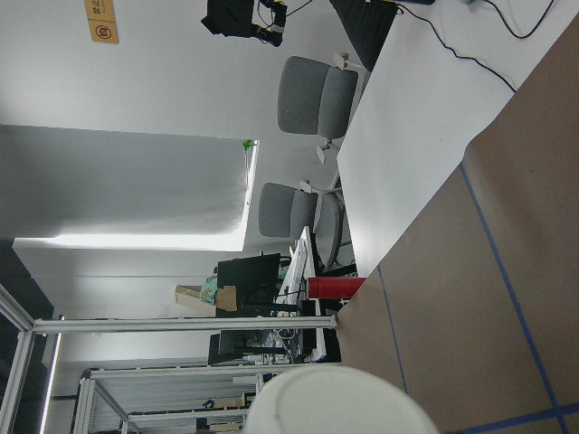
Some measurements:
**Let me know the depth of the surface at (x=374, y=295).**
Approx. 1.08 m.

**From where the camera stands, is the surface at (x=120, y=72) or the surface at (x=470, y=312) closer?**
The surface at (x=470, y=312).

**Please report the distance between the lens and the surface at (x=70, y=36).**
Approx. 2.51 m.

